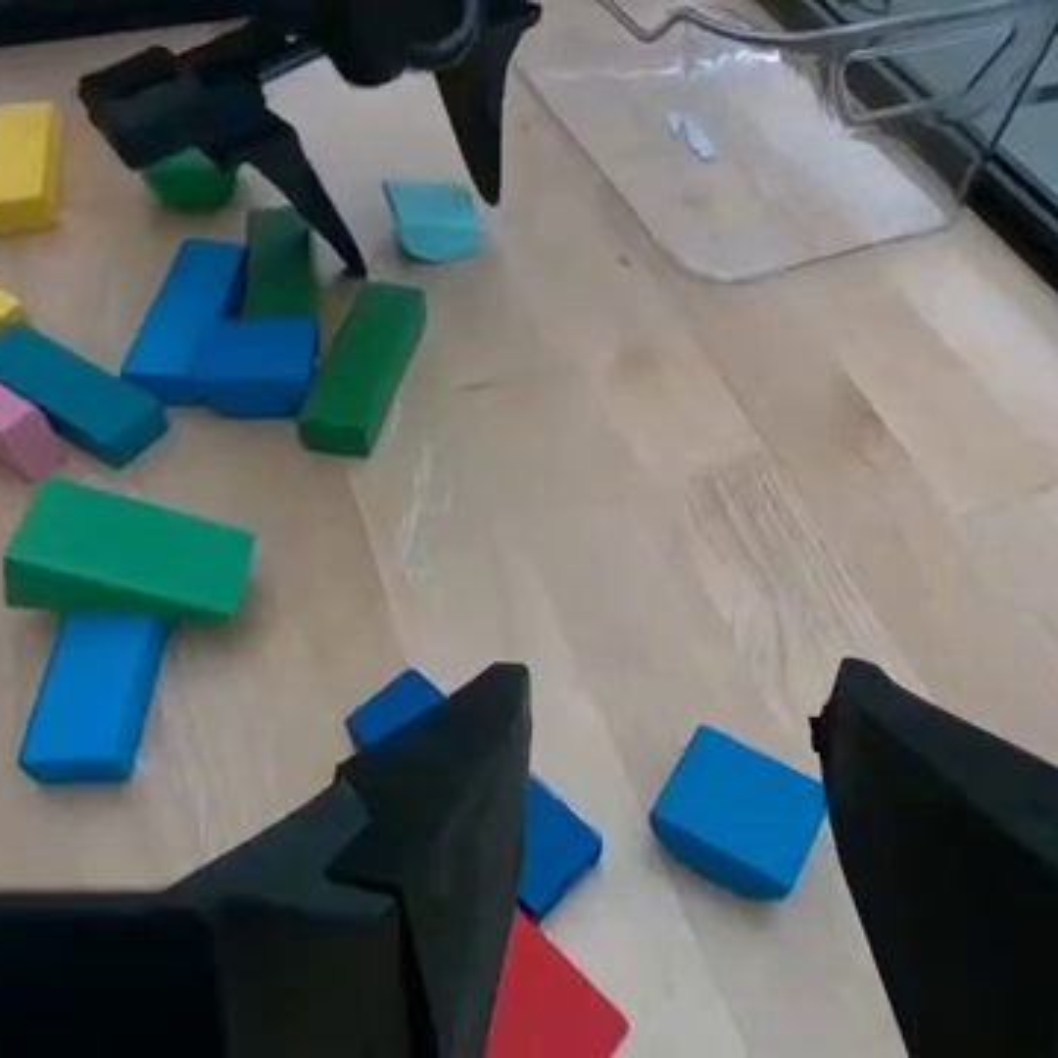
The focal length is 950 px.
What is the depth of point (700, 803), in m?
0.237
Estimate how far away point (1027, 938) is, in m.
0.065
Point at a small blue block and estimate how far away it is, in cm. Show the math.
Position in the image: (739, 812)
Edges: (668, 783), (808, 853)
Span in the image = √((808 − 668)² + (853 − 783)²) = 157 px
Physical span ≈ 3.7 cm
Distance = focal length × physical span / span in the image = 950 × 3.7 / 157 = 22.4 cm
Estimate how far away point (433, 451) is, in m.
0.329
